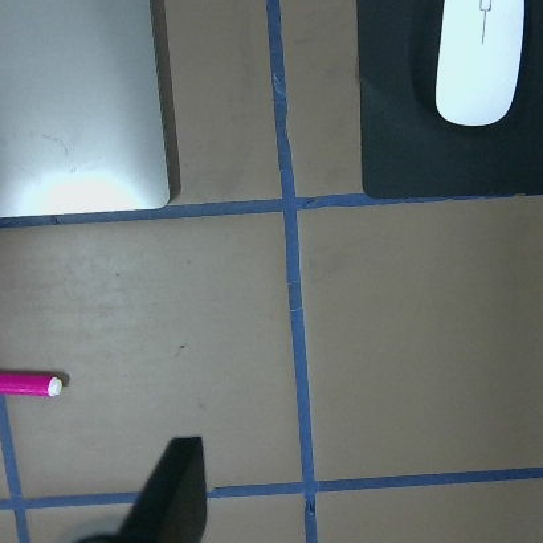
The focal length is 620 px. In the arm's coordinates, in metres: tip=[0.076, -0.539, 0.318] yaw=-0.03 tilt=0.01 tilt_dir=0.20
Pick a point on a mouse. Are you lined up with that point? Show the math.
Mouse: pixel (478, 62)
Where the gripper would land: (354, 254)
Offset right in the image ≈ 0.090 m
Offset up in the image ≈ 0.140 m
Image right, in the arm's axes = (cos(yaw), sin(yaw)) = (cos(-0.03), sin(-0.03)) = (1.000, -0.030)
Image up, in the arm's axes = (-sin(yaw), cos(yaw)) = (0.030, 1.000)
Move = offset right × image right + offset up × image up = 0.090 × (1.000, -0.030) + 0.140 × (0.030, 1.000) = (0.094, 0.137) m
Goal = tip + move = (0.076, -0.539) + (0.094, 0.137) = (0.170, -0.402) m
Length of the move = √(0.094² + 0.137²) = 0.166 m
Lined up (within 0.02 m)? 0.166 ≥ 0.02, so no
